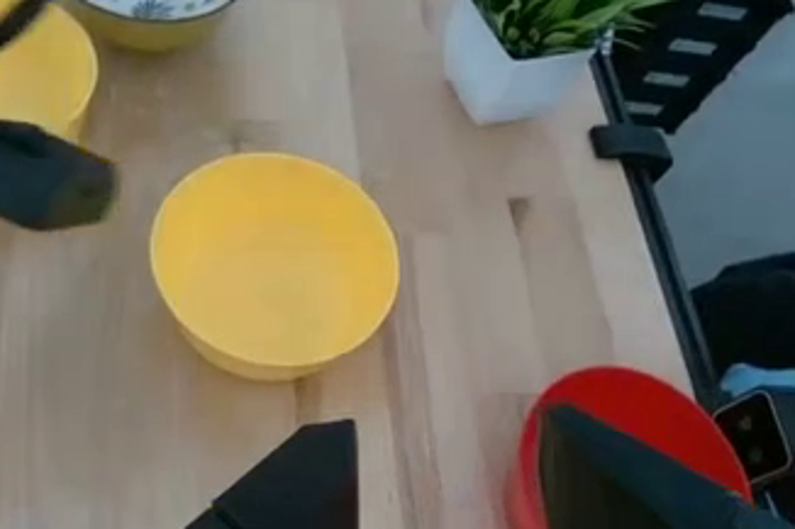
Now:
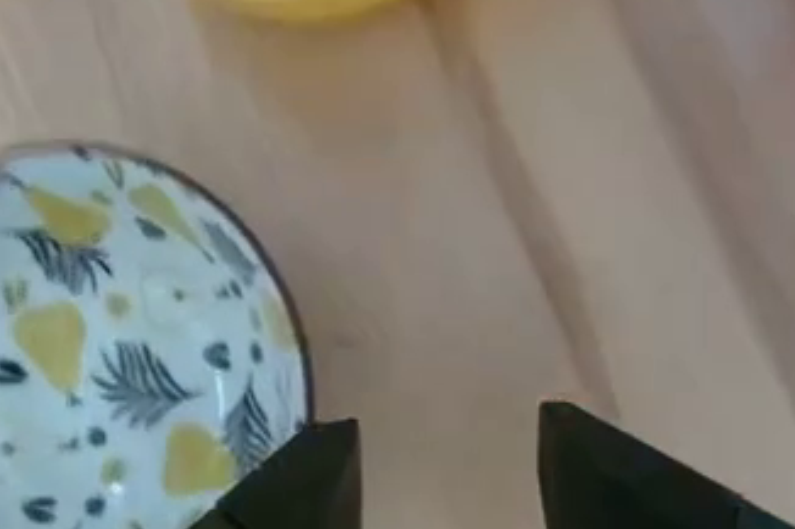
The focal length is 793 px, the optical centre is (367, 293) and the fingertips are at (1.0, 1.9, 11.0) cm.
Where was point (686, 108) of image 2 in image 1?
[415, 503]
